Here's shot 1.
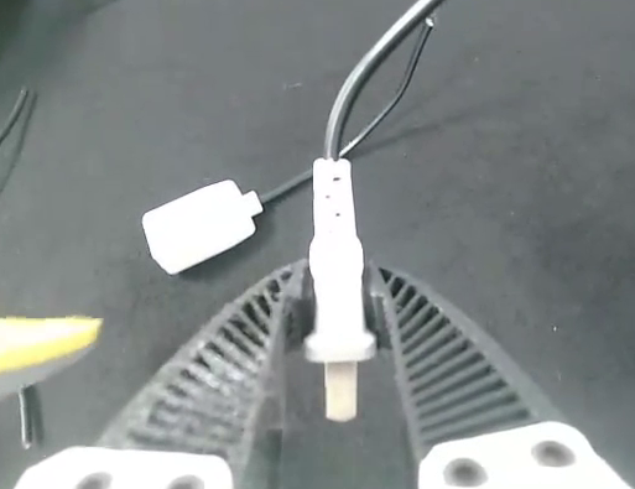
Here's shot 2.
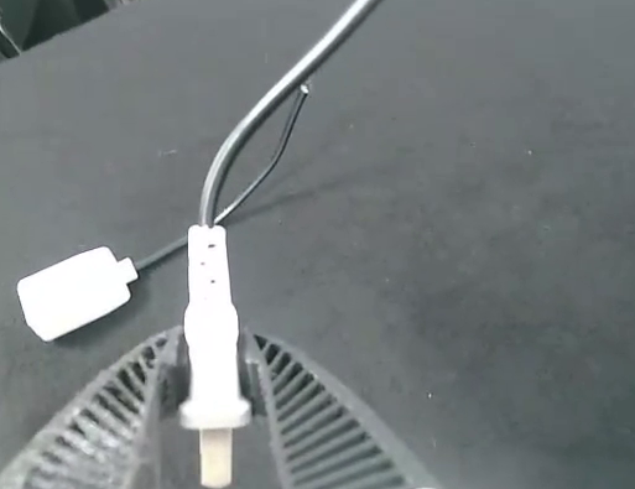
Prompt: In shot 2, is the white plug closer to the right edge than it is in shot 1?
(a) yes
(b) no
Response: b

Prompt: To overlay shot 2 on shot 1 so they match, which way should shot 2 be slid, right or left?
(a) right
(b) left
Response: a

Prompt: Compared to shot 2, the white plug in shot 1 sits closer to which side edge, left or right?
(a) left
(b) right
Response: b

